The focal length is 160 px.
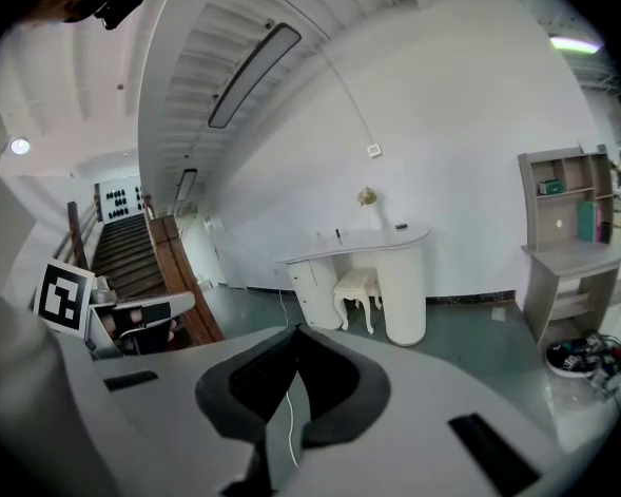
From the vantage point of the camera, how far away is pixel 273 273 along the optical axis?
2.348m

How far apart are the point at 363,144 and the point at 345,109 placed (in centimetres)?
34.7

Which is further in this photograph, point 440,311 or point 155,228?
point 440,311

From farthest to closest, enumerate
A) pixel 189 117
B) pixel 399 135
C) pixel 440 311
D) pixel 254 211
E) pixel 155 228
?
pixel 254 211 > pixel 189 117 > pixel 440 311 > pixel 399 135 > pixel 155 228

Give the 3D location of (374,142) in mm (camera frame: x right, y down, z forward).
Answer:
(496, -795, 1038)

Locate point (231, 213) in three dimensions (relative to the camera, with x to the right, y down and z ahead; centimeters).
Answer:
(-137.8, -61.0, 255.5)

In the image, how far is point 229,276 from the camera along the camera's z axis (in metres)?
3.555

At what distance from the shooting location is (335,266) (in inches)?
62.42

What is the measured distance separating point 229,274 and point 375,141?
148.07 inches

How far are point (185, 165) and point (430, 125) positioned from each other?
10.274 feet

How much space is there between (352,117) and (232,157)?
1.882 metres

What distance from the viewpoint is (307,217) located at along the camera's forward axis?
1648 millimetres

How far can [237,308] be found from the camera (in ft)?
7.962

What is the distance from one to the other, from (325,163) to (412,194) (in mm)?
778

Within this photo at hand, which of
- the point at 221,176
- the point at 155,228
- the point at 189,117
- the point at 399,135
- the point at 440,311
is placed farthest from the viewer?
the point at 221,176

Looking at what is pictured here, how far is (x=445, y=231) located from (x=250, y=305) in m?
2.654

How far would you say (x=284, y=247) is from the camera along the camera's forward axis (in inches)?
79.28

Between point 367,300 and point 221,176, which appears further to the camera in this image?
point 221,176

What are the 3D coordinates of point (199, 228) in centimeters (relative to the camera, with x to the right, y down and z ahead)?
(-312.8, -56.5, 390.5)

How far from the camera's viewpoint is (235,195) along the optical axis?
2.320 m

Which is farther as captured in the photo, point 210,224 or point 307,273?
point 210,224

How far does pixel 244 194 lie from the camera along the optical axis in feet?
7.145

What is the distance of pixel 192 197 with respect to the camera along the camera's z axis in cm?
292.6
